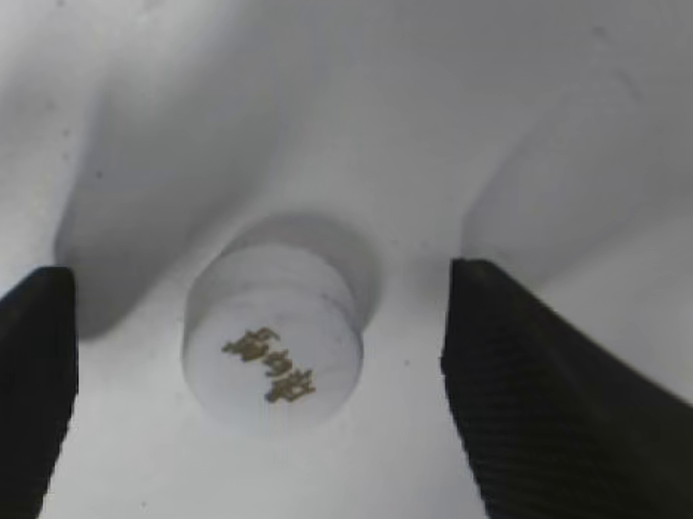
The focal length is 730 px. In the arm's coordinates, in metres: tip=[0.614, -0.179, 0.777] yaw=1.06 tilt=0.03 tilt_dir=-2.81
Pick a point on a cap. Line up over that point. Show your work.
Cap: at (275, 340)
Where the gripper would land: (264, 318)
Offset right in the image ~ 0.002 m
Offset up in the image ~ 0.007 m (measured parallel to the ground, though from here the point appears below the landing spot)
Image right, in the arm's axes = (cos(yaw), sin(yaw)) = (cos(1.06), sin(1.06)) = (0.489, 0.872)
Image up, in the arm's axes = (-sin(yaw), cos(yaw)) = (-0.872, 0.489)
Move = offset right * image right + offset up * image up = 0.002 * (0.489, 0.872) + 0.007 * (-0.872, 0.489) = (-0.005, 0.005) m
Goal = tip + move = (0.614, -0.179) + (-0.005, 0.005) = (0.609, -0.174) m
Distance to move = sqrt((-0.005)**2 + 0.005**2) = 0.007 m
Lined up already (within 0.02 m)? 0.007 < 0.02, so yes
